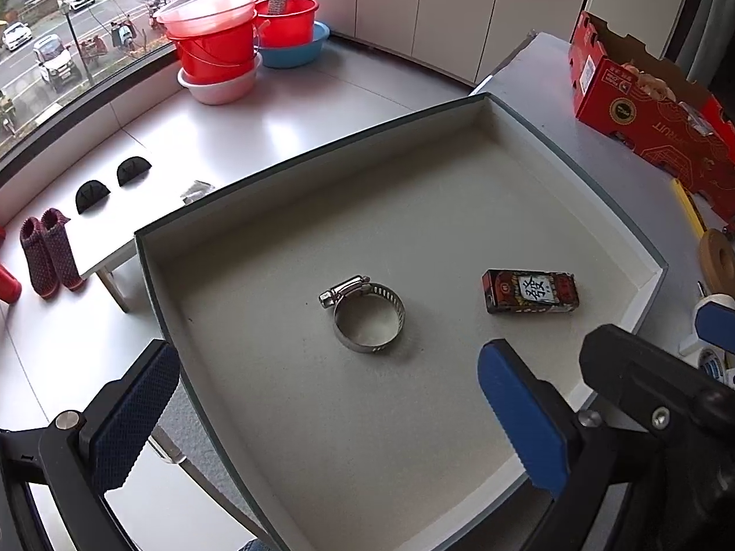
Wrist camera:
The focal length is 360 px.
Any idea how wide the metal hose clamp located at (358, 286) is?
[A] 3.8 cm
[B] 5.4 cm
[A] 3.8 cm
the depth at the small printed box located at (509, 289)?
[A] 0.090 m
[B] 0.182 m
[B] 0.182 m
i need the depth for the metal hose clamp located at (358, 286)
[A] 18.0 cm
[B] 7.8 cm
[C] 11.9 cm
[A] 18.0 cm
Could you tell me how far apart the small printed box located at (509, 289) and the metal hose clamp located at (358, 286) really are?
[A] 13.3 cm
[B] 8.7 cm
[B] 8.7 cm
